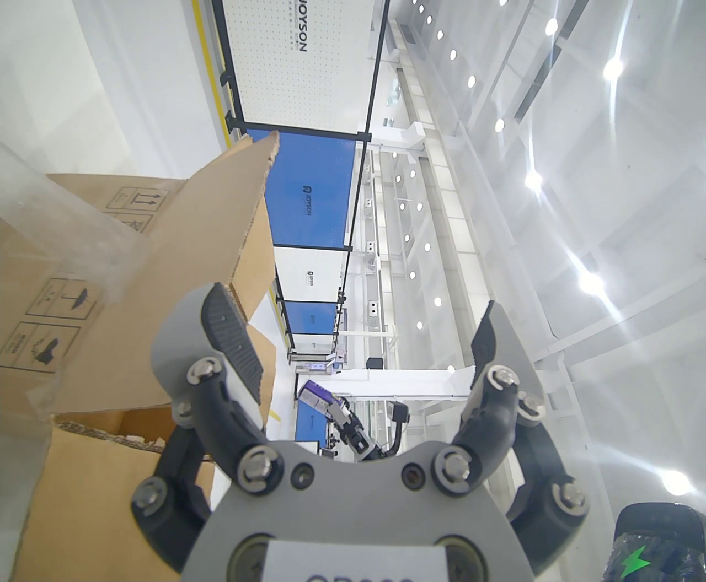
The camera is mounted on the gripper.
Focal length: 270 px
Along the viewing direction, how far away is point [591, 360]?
4.201 m
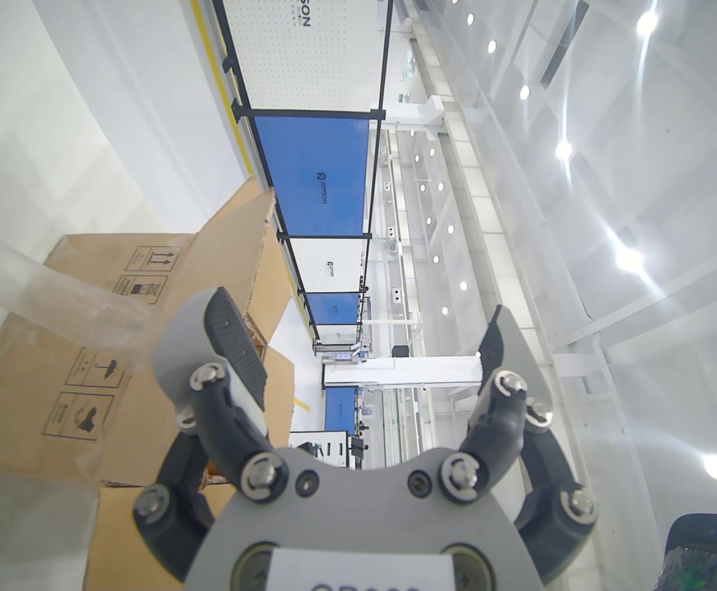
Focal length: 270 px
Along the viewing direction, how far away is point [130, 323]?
0.192 m
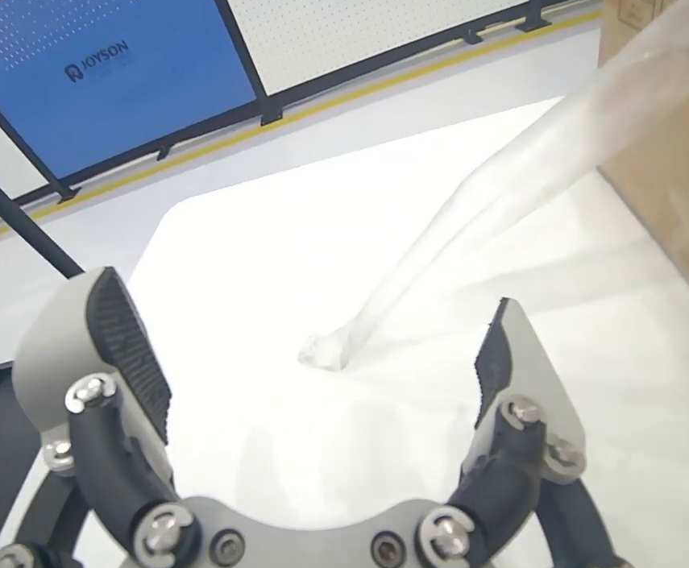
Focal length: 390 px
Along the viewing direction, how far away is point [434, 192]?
0.331 m
